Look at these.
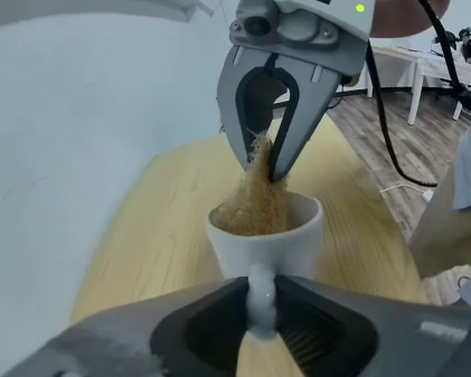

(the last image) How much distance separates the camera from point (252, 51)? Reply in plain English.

It's 11.6cm away.

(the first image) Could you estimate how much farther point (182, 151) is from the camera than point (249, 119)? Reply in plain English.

Roughly 41.6cm.

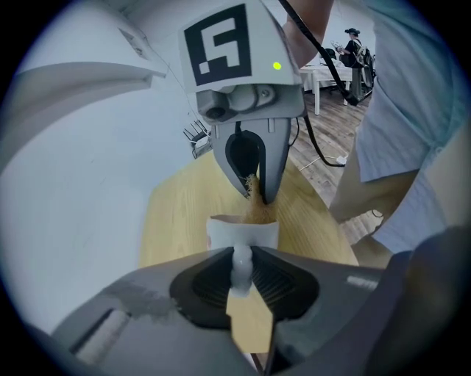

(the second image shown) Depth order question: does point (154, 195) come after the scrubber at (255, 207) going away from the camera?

Yes.

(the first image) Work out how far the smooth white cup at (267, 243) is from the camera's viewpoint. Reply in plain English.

Around 11.4cm.

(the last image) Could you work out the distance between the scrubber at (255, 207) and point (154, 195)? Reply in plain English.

Around 57.2cm.

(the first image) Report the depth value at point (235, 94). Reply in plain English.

It's roughly 13.5cm from the lens.

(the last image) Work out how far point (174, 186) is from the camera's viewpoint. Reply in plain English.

Somewhere near 43.8cm.

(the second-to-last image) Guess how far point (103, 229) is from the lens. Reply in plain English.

The camera is 39.9cm from point (103, 229).

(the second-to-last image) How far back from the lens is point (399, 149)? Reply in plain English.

It's roughly 123.3cm from the lens.

